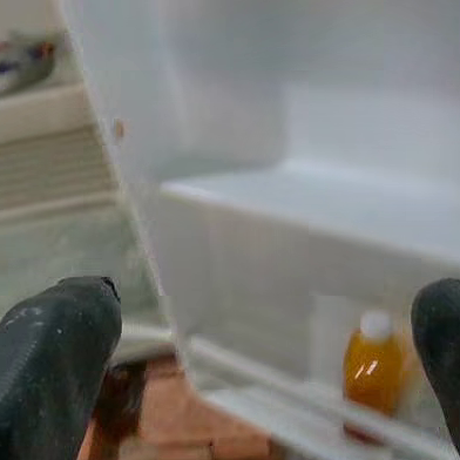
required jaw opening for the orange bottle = 58 millimeters
